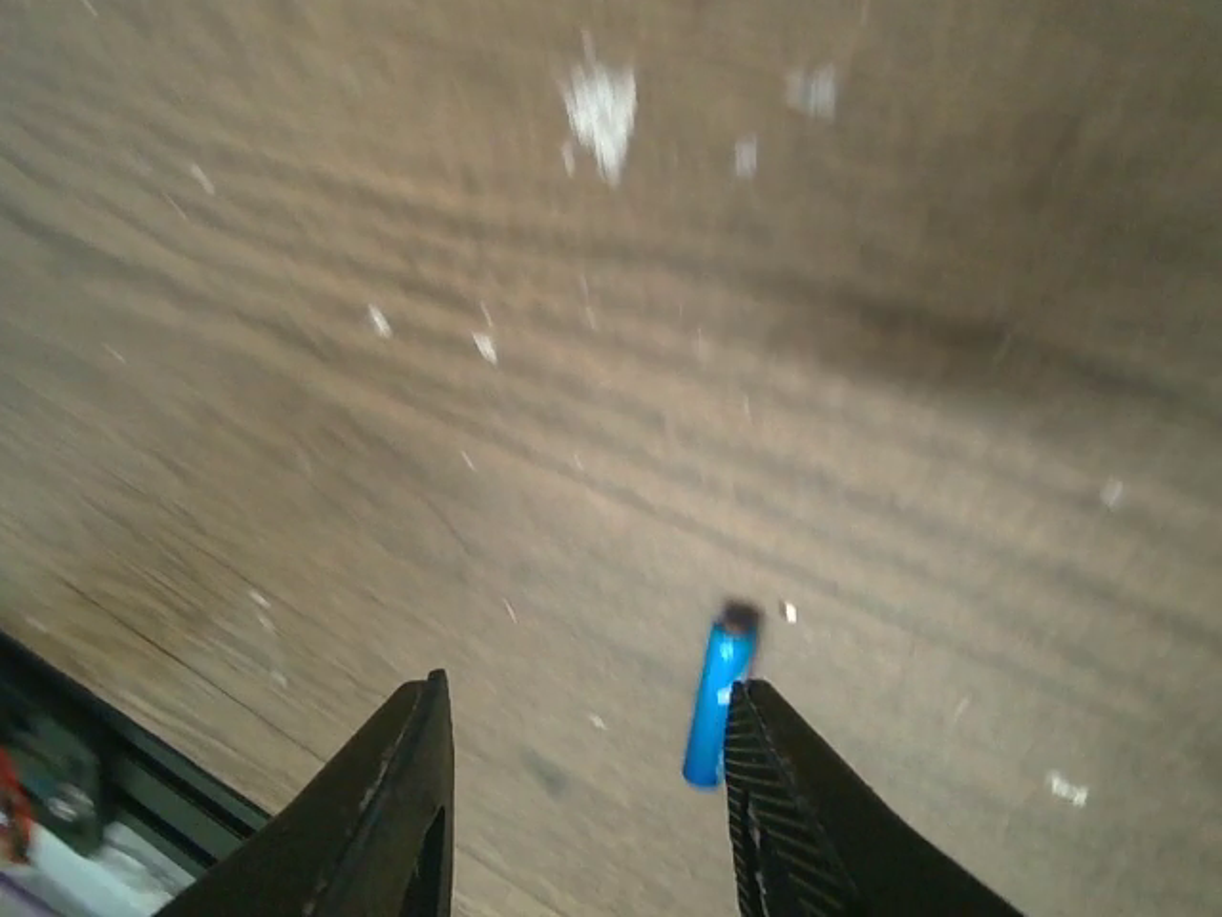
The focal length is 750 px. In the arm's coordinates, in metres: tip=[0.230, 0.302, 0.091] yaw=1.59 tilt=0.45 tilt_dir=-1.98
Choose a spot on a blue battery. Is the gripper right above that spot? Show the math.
Blue battery: pixel (736, 631)
Going straight down, the gripper lands at: (762, 531)
Offset right in the picture ≈ -0.003 m
Offset up in the picture ≈ -0.025 m
Picture right, in the arm's axes = (cos(yaw), sin(yaw)) = (cos(1.59), sin(1.59)) = (-0.019, 1.000)
Picture up, in the arm's axes = (-sin(yaw), cos(yaw)) = (-1.000, -0.019)
Move = offset right * picture right + offset up * picture up = -0.003 * (-0.019, 1.000) + (-0.025) * (-1.000, -0.019) = (0.025, -0.003) m
Target = tip + move = (0.230, 0.302) + (0.025, -0.003) = (0.255, 0.299) m
Distance to move = sqrt(0.025^2 + (-0.003)^2) = 0.025 m
Lined up (within 0.02 m)? 0.025 >= 0.02, so no
